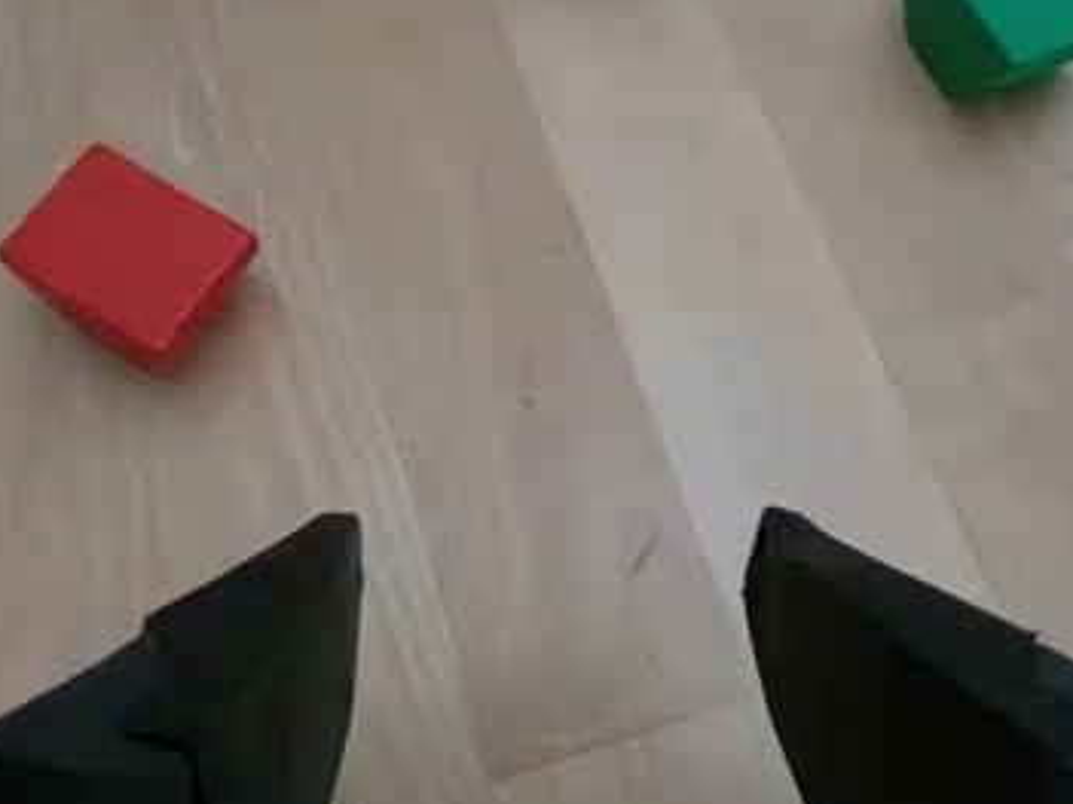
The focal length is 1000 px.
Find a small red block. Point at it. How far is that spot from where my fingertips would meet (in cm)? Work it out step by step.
Where the fingertips would meet: at (571, 549), depth: about 10.9 cm
Small red block: at (117, 249), depth: about 18.1 cm
Forward = object depth - fingertip depth = 18.1 - 10.9 = 7.2 cm
Right of the fingertips: about -7.5 cm
Down from the fingertips: about -4.2 cm
Straight-line distance = sqrt(forward^2 + right^2 + down^2) = sqrt(7.2^2 + (-7.5)^2 + (-4.2)^2) = 11.2 cm
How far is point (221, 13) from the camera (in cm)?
22.7
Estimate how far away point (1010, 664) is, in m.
0.071
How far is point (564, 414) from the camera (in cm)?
18.9
